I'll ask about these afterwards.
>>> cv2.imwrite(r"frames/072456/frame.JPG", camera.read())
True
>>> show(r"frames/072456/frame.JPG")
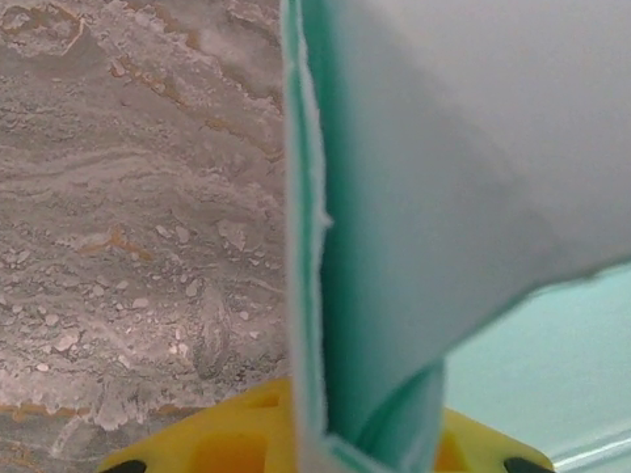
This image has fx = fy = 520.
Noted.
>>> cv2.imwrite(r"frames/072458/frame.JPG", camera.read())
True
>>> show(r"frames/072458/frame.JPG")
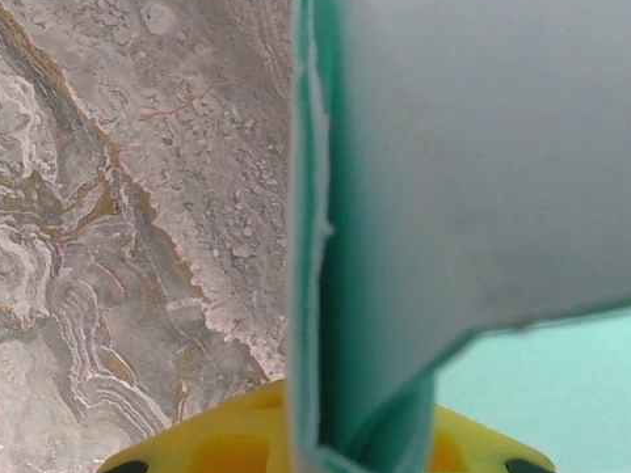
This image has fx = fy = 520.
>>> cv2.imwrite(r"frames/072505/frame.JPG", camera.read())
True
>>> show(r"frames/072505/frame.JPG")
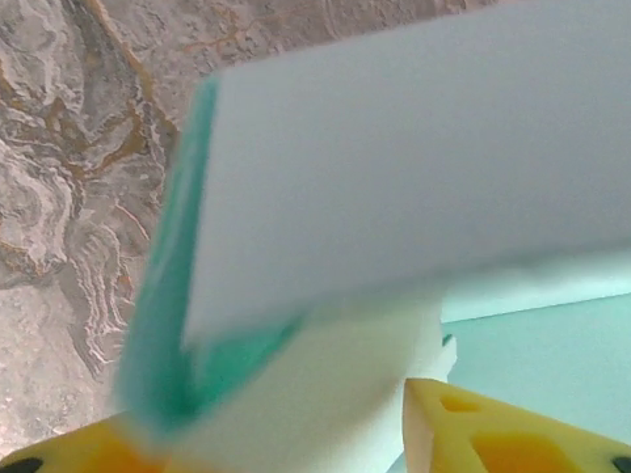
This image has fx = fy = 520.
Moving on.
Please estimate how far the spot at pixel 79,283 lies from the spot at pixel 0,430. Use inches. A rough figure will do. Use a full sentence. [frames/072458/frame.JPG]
The spot at pixel 79,283 and the spot at pixel 0,430 are 2 in apart.

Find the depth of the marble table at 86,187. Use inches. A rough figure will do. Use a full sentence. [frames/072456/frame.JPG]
From where the picture was taken, the marble table at 86,187 is about 6 in away.

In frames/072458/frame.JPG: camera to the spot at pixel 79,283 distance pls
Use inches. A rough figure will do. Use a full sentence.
From where the picture was taken, the spot at pixel 79,283 is about 6 in away.

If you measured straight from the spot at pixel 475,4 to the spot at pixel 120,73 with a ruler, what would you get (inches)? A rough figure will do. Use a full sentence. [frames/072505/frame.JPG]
Going straight from the spot at pixel 475,4 to the spot at pixel 120,73 covers 5 in.

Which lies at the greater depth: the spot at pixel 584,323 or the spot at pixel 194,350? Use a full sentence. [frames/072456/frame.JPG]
Of the pair the spot at pixel 584,323 and the spot at pixel 194,350, the one farther out is the spot at pixel 194,350.

